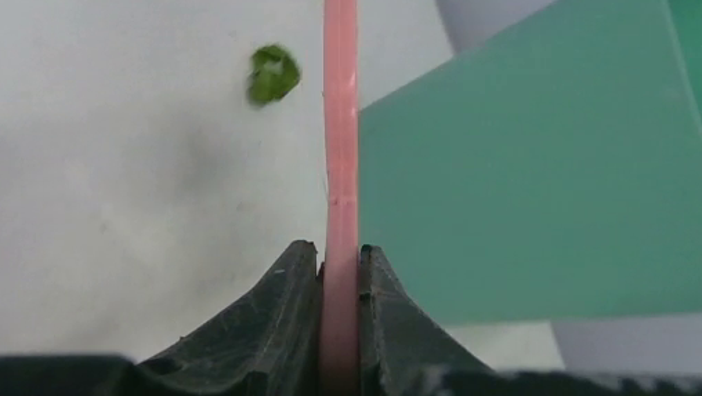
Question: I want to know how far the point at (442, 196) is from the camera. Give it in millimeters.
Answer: Somewhere near 385 mm.

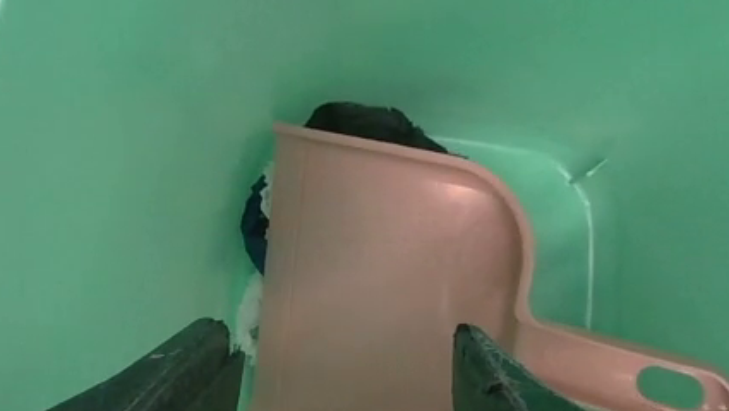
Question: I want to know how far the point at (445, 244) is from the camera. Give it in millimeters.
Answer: Somewhere near 317 mm.

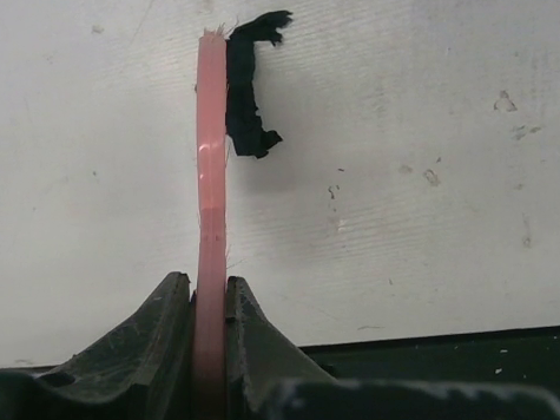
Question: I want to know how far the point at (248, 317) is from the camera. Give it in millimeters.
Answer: Somewhere near 105 mm.

